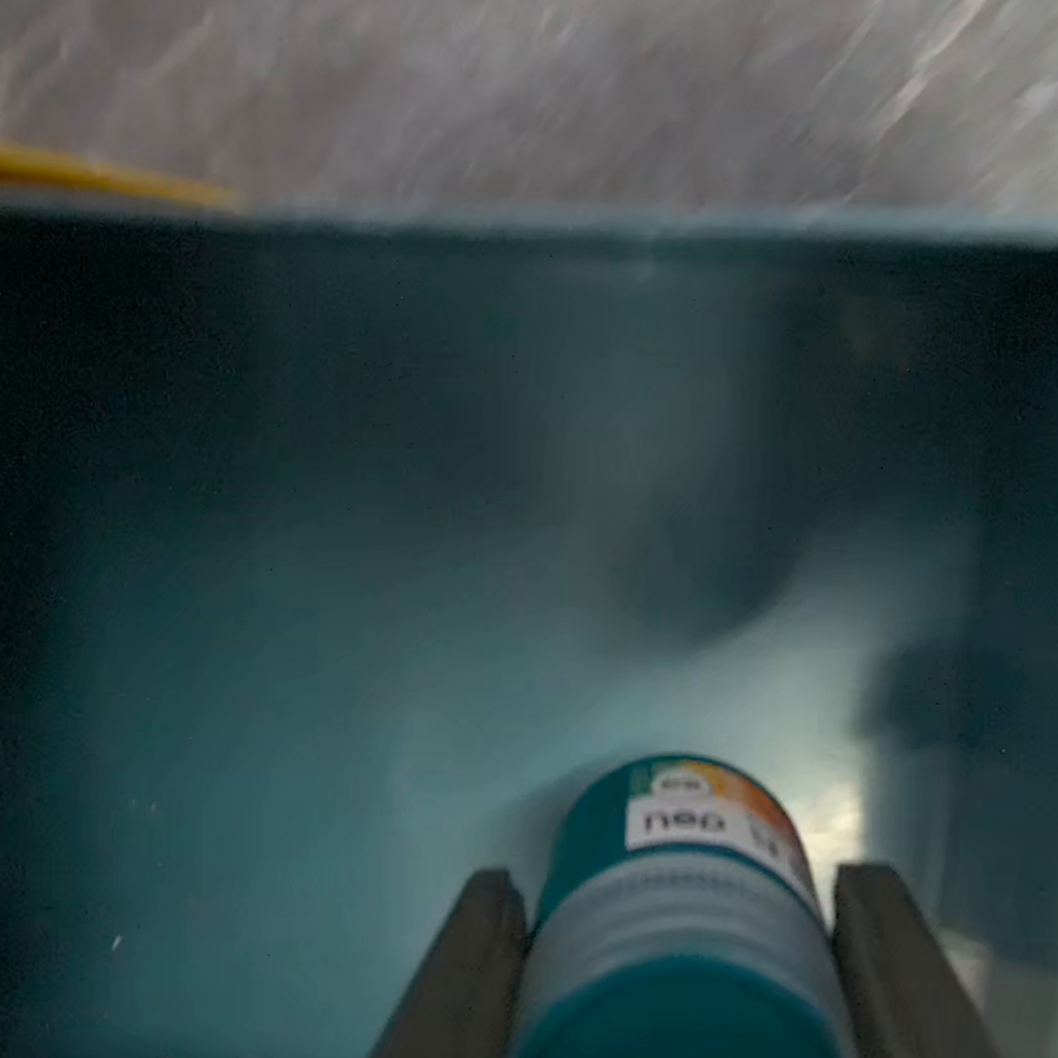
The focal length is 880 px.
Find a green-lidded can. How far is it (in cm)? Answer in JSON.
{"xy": [680, 926], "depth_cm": 7.3}
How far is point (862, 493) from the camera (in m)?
0.142
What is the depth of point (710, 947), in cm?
7.2
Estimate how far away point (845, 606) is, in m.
0.145
